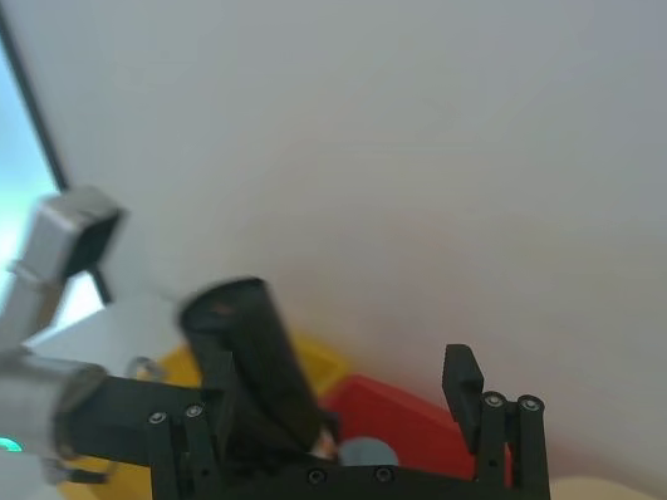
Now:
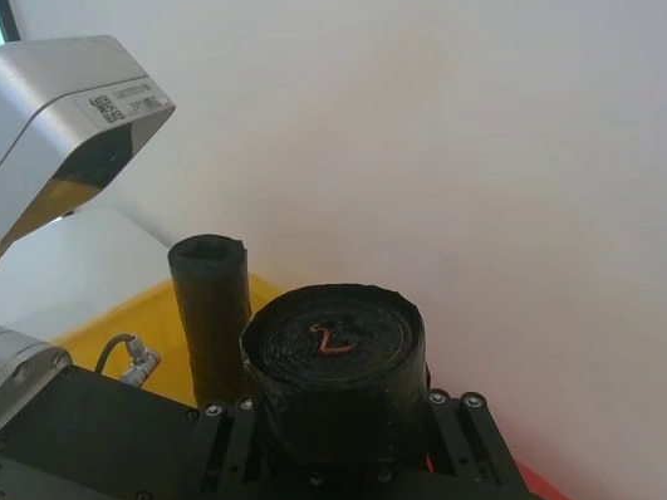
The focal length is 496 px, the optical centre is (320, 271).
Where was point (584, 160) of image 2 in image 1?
[449, 198]
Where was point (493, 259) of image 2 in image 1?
[417, 274]
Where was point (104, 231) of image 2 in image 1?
[138, 311]
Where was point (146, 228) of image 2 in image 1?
[171, 303]
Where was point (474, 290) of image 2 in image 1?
[412, 300]
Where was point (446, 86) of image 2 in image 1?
[361, 164]
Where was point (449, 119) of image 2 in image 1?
[368, 185]
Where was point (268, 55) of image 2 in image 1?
[246, 159]
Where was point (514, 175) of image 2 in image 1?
[414, 214]
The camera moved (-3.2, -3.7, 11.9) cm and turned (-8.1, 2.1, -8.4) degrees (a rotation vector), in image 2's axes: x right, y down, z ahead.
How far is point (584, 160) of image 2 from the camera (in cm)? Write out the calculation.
Match in image 1: (449, 198)
Lens distortion: small
Corrected for the turn = (449, 198) rotated by (8.1, -2.1, 8.4) degrees = (448, 145)
Parallax in x = 448 - 584 = -136 px
Pixels from centre = 448 - 320 = 128 px
Depth = (focal length * move right - pixels from centre * move ahead) / parallax = (496 * (-3.2) - 128 * 11.9) / (-136) = (-1587.2 - 1523.2) / (-136) = -3110.4 / (-136) = 22.9 cm
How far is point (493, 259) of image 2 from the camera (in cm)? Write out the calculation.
Match in image 1: (417, 274)
Lens distortion: small
Corrected for the turn = (417, 274) rotated by (8.1, -2.1, 8.4) degrees = (403, 217)
Parallax in x = 403 - 493 = -90 px
Pixels from centre = 403 - 320 = 83 px
Depth = (focal length * move right - pixels from centre * move ahead) / parallax = (496 * (-3.2) - 83 * 11.9) / (-90) = (-1587.2 - 987.7) / (-90) = -2574.9 / (-90) = 28.6 cm
